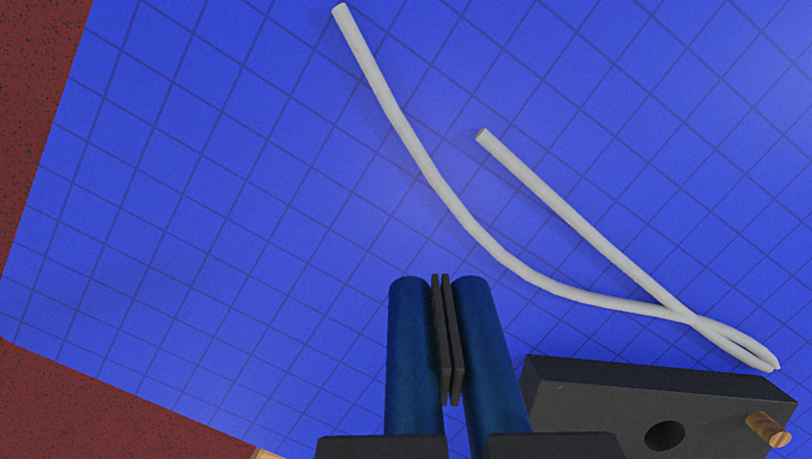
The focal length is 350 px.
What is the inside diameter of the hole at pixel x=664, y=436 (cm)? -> Around 2.1 centimetres
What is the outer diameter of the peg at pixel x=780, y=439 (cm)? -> Around 1.0 centimetres
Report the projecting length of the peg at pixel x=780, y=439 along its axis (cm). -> Around 1.2 centimetres
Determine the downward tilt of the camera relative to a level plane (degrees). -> Around 71 deg
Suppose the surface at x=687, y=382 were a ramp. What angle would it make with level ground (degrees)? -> Around 90 deg
